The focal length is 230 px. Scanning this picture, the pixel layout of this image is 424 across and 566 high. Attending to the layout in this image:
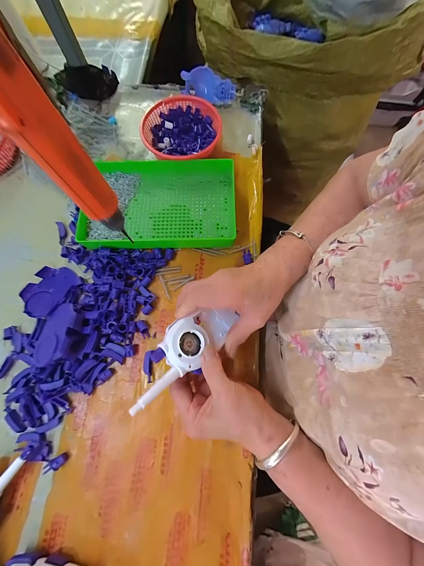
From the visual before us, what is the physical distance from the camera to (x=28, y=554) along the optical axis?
0.27 metres

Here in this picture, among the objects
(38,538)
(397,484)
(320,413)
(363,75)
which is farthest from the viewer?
(363,75)

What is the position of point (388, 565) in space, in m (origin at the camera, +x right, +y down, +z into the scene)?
(0.151, 0.243, 0.194)

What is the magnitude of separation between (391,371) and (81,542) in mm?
401

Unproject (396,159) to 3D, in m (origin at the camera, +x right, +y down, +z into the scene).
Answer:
(0.184, -0.123, 0.225)

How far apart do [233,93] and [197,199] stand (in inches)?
9.73

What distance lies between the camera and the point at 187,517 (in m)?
0.28

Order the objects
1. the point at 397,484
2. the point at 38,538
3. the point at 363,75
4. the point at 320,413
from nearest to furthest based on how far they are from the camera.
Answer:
1. the point at 397,484
2. the point at 320,413
3. the point at 38,538
4. the point at 363,75

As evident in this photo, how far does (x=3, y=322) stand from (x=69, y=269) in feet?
0.41

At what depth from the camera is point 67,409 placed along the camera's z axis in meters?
0.31

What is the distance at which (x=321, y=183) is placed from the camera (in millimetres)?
663

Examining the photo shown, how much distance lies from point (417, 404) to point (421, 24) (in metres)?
0.63

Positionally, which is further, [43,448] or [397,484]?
[43,448]

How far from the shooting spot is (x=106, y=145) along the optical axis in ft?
1.41

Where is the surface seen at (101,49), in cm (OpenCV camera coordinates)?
(-26.9, -56.8, 55.0)

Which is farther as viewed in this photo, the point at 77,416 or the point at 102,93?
the point at 102,93

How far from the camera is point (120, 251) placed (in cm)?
36.4

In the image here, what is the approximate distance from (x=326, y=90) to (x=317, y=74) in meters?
0.04

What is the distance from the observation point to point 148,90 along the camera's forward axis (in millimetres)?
457

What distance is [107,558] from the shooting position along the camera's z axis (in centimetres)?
27.1

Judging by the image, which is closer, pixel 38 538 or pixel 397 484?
pixel 397 484

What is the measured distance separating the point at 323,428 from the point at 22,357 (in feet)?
1.30

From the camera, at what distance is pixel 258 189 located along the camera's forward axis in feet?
1.28
